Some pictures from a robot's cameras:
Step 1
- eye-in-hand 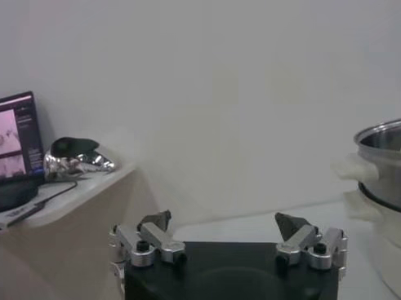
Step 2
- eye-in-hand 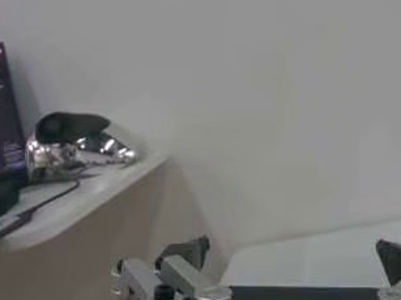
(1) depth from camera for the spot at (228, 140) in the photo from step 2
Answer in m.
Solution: 0.757 meters
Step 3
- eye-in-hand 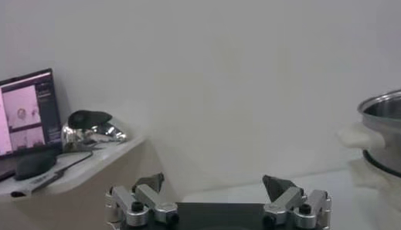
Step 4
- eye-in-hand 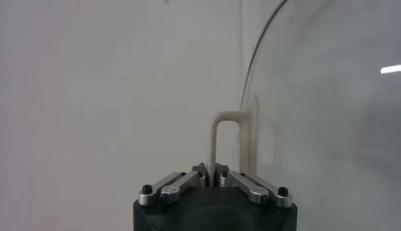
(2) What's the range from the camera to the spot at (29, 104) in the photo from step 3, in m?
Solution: 0.772 meters
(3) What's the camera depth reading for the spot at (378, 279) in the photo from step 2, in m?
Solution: 0.546 meters
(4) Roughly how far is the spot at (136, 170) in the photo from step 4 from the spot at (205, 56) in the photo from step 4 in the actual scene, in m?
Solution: 0.374 meters
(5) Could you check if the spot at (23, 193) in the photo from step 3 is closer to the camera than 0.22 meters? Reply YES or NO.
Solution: NO
